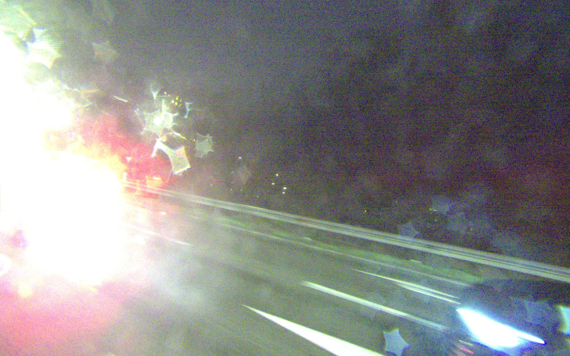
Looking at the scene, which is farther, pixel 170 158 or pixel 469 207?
pixel 170 158

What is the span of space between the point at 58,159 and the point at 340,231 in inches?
285

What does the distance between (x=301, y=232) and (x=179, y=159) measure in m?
24.8

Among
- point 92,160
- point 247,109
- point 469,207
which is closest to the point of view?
point 247,109

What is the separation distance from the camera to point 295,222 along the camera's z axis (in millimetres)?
9907

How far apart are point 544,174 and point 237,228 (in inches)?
432

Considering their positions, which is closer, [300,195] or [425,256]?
[425,256]

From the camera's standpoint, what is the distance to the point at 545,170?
390 inches

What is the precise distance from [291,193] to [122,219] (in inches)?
370

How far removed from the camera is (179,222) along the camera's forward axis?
9684mm

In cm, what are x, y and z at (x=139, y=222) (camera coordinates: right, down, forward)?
(-424, 103, 845)

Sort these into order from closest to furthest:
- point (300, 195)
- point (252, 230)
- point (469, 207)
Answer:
point (252, 230)
point (469, 207)
point (300, 195)

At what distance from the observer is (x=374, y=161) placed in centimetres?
1441

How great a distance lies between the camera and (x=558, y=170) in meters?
10.7

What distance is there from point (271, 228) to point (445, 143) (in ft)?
42.6

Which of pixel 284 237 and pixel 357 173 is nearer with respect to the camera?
pixel 284 237

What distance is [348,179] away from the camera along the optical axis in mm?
14105

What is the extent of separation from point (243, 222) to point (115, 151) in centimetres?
2956

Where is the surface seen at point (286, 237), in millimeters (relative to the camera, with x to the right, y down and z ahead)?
(2, 1629, 9579)

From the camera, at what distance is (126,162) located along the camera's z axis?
3466 centimetres

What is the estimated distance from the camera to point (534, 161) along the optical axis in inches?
406

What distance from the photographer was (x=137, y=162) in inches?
1385

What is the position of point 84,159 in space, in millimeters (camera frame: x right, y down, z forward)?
(-4644, -589, 6754)
